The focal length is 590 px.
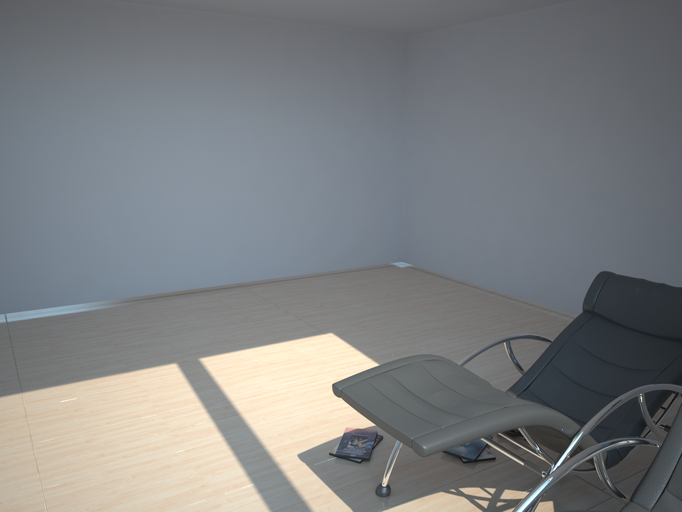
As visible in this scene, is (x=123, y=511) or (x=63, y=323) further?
(x=63, y=323)

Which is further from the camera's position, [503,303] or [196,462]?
[503,303]

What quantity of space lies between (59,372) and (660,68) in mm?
5243

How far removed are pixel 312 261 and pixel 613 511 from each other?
4.88 m

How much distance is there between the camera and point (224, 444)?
3356 millimetres

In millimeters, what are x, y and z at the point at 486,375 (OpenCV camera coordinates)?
(1074, 877, 4359)

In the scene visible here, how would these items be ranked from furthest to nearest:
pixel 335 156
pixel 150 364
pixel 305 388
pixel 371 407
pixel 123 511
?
pixel 335 156 > pixel 150 364 > pixel 305 388 > pixel 123 511 > pixel 371 407

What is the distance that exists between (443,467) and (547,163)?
3676mm

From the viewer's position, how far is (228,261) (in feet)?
21.8

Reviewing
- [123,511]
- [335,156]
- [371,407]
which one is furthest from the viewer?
[335,156]

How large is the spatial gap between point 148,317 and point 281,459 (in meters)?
2.89

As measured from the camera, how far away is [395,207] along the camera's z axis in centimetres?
777

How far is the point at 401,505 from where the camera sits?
282cm

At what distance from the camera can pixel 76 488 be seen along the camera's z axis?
2.93m

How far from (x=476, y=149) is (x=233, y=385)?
13.0ft

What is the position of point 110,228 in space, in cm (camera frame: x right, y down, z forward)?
(-231, -28, 593)

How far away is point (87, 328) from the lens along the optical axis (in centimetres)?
530

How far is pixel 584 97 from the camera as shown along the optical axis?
5399 mm

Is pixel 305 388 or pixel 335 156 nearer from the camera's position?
pixel 305 388

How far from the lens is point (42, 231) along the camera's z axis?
5601 mm

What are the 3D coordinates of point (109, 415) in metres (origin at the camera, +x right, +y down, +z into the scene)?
(-1.45, 0.99, 3.69)

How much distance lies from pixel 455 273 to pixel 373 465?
4.23 meters

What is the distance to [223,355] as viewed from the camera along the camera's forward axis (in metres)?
4.69
